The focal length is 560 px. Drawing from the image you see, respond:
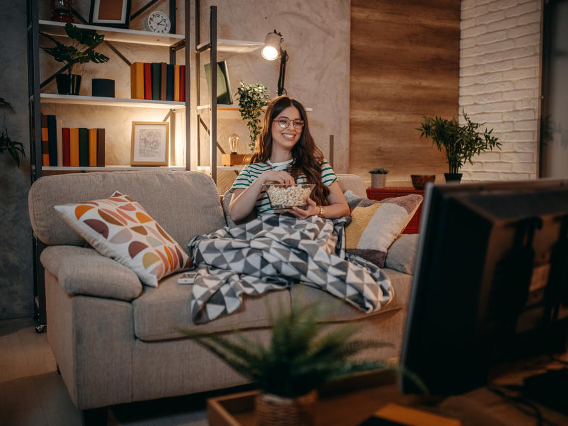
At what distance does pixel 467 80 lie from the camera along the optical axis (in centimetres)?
455

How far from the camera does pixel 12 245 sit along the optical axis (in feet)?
10.9

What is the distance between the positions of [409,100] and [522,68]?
86 cm

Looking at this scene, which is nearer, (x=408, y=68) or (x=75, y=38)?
(x=75, y=38)

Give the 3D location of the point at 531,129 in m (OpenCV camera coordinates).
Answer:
(1.81, -0.61, 4.03)

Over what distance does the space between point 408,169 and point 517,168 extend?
0.83 metres

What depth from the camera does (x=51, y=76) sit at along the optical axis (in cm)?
324

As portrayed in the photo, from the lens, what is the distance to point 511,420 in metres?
0.92

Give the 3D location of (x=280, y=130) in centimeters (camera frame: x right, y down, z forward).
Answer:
(-2, -40, 266)

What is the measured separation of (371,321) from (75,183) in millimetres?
1357

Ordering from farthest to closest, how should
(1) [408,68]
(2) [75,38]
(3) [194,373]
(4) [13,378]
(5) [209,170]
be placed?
(1) [408,68] > (5) [209,170] > (2) [75,38] > (4) [13,378] > (3) [194,373]

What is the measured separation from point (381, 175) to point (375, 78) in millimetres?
885

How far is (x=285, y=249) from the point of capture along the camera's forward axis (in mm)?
2160

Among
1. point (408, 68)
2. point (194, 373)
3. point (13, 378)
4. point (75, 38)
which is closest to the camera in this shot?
point (194, 373)

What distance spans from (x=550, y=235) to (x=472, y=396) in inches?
12.8

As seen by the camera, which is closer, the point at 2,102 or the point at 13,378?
the point at 13,378

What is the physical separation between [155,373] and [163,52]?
7.65 ft

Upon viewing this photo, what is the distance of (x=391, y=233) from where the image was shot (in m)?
2.43

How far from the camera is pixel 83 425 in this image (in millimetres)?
1861

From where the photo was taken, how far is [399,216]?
2451mm

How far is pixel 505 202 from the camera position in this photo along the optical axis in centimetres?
83

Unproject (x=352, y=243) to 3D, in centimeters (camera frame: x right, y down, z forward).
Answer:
(30, 13, 246)

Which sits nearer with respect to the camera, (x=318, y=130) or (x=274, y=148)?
(x=274, y=148)
